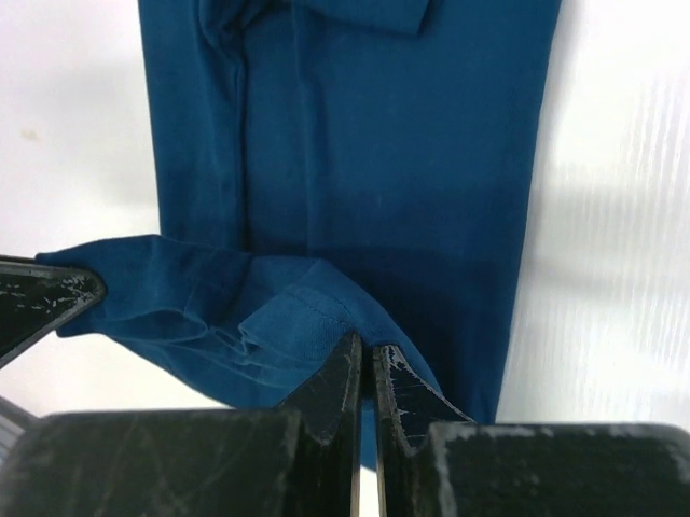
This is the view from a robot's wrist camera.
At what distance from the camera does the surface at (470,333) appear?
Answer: Relative to the camera, the surface at (470,333) sits at a depth of 19.9 centimetres.
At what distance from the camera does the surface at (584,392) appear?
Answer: Relative to the camera, the surface at (584,392) sits at a depth of 18.5 centimetres.
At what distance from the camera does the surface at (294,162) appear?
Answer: Relative to the camera, the surface at (294,162) sits at a depth of 23.6 centimetres.
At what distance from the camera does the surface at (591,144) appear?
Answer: Relative to the camera, the surface at (591,144) sits at a depth of 16.5 centimetres.
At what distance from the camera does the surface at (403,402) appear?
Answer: Relative to the camera, the surface at (403,402) sits at a depth of 8.6 centimetres.
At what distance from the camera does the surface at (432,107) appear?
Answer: Relative to the camera, the surface at (432,107) sits at a depth of 18.9 centimetres.
